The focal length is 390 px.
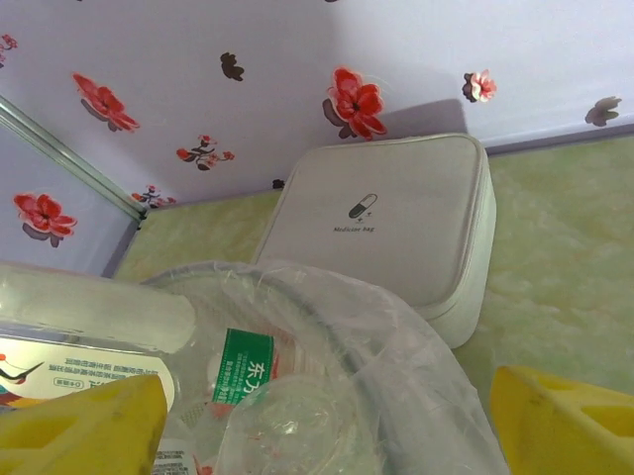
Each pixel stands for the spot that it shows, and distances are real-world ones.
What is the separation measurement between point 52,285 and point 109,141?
652 millimetres

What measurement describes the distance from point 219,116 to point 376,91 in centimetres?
25.2

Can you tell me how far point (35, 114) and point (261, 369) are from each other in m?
0.759

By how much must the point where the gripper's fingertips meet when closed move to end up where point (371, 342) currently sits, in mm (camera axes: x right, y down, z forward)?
(17, 2, 47)

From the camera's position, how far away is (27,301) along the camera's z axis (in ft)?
0.520

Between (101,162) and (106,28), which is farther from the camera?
(101,162)

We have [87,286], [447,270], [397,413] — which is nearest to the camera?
[397,413]

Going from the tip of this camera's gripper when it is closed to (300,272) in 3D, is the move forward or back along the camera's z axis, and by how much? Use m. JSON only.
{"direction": "forward", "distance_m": 0.084}

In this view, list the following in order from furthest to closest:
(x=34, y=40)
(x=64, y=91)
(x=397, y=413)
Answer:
(x=64, y=91), (x=34, y=40), (x=397, y=413)

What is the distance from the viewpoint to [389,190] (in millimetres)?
440

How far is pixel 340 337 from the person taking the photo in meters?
0.149

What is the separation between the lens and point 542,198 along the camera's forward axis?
0.447 m

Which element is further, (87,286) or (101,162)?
(101,162)

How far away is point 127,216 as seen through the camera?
35.13 inches

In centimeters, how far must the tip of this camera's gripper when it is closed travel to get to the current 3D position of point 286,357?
11.8

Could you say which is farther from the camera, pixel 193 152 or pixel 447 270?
pixel 193 152

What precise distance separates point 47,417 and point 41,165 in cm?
84.9

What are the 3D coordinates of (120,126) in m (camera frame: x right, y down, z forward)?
(-0.352, -0.198, 0.676)

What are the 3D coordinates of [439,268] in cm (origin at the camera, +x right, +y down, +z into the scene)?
(11.1, 2.8, 35.8)

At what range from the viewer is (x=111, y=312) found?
176 mm

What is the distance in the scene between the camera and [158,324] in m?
0.190

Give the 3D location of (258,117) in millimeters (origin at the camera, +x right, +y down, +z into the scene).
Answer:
(-93, -183, 583)

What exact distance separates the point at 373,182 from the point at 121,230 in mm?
672

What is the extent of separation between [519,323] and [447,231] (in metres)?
0.121

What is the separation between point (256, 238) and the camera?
64.2 centimetres

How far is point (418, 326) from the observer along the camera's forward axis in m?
0.157

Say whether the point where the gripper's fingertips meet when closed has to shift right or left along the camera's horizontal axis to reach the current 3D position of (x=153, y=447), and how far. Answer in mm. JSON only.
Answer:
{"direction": "left", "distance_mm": 40}
